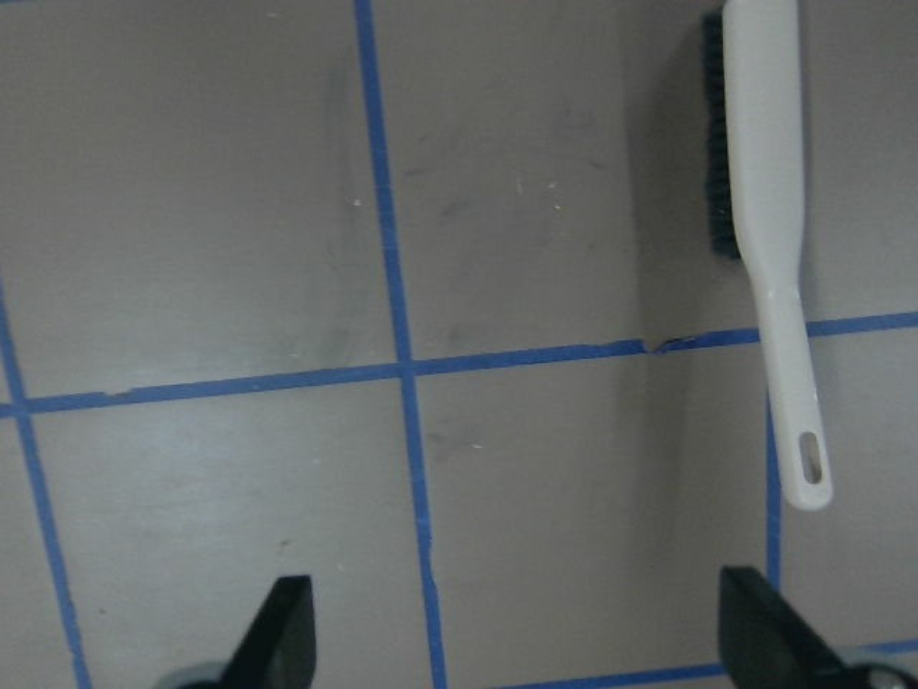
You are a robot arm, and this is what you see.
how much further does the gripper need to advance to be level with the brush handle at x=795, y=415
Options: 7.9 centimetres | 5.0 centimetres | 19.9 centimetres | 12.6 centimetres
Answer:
19.9 centimetres
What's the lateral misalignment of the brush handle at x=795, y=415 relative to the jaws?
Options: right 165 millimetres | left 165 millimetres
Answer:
right 165 millimetres
